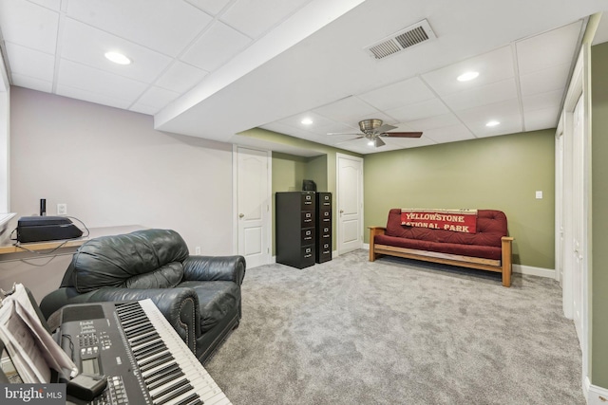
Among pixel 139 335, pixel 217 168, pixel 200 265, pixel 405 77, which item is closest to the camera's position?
pixel 139 335

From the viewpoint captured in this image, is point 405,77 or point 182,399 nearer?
point 182,399

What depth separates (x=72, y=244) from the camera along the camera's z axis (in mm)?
2172

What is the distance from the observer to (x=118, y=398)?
1.91 feet

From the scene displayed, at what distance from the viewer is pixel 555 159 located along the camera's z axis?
3754 mm

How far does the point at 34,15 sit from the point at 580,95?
3.99 metres

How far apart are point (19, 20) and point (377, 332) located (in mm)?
3442

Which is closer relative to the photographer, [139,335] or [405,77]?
[139,335]

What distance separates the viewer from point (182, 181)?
3.62 m

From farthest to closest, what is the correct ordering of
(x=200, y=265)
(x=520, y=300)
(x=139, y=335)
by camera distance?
(x=520, y=300), (x=200, y=265), (x=139, y=335)

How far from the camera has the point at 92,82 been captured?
7.80 feet

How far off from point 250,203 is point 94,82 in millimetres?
2614

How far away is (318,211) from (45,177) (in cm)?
366

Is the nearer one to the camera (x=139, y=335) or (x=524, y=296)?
(x=139, y=335)

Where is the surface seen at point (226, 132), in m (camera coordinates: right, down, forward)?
(-1.06, -0.97, 3.48)

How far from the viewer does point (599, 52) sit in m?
1.46

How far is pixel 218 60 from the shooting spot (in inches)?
80.7

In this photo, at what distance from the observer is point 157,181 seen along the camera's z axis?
3.37 metres

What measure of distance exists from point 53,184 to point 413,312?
4.04 meters

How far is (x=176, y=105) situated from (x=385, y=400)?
3249mm

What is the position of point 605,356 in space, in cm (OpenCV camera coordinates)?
(173, 88, 145)

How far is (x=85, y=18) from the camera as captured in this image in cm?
158

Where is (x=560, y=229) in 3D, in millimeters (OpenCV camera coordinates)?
(3447, 358, 3412)
